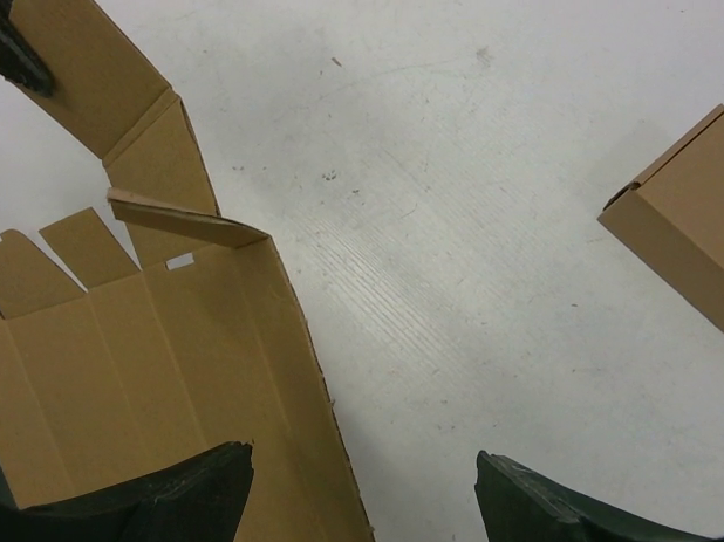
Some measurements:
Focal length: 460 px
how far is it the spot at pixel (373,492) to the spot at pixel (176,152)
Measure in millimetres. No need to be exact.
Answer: Straight line: 253 millimeters.
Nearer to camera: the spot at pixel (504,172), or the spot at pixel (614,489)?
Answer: The spot at pixel (614,489) sits closer.
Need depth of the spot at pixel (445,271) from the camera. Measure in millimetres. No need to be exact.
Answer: 342 millimeters from the camera.
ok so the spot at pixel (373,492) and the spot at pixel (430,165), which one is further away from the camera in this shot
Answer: Farther: the spot at pixel (430,165)
